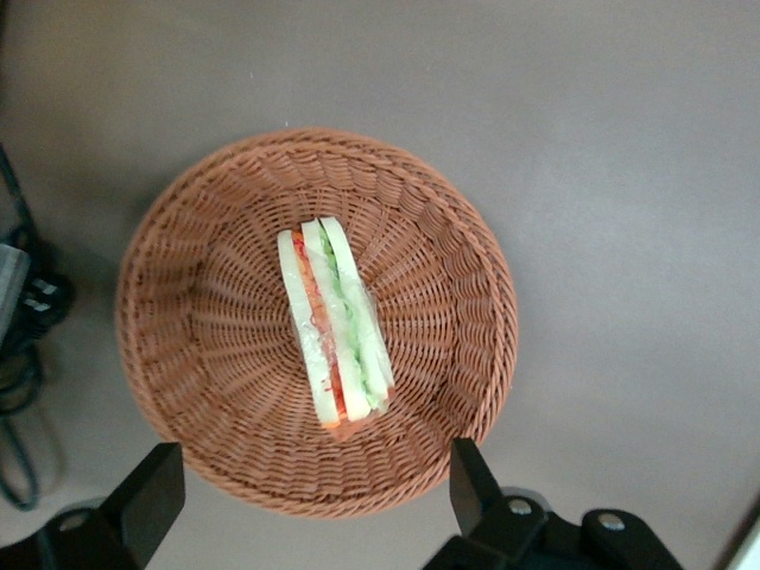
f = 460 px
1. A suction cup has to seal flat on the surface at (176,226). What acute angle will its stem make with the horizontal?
31°
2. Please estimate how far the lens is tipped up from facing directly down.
11°
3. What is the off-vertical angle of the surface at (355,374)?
47°
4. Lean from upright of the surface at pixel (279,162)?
32°
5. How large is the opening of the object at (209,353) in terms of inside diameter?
27.3 cm
